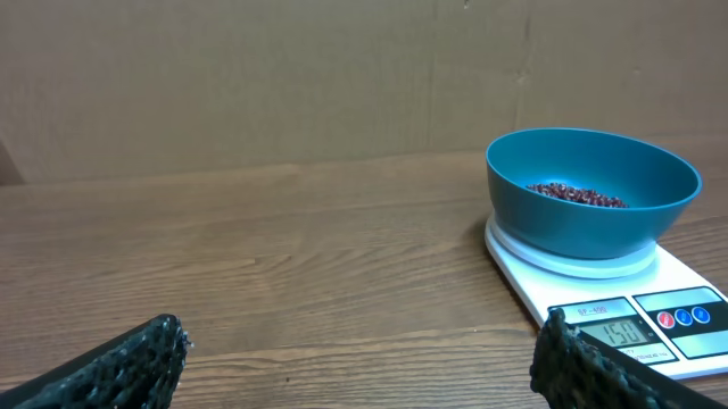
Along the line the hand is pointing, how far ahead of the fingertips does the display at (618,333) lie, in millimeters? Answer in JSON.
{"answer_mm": 130}
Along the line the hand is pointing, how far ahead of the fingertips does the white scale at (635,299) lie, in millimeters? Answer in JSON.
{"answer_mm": 160}
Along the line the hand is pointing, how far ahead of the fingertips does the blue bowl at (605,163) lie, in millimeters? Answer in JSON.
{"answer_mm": 294}
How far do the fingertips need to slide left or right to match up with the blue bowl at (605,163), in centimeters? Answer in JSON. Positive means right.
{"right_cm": 25.1}
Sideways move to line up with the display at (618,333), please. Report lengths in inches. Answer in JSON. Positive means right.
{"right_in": 7.3}
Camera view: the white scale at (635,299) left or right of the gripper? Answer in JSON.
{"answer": "right"}
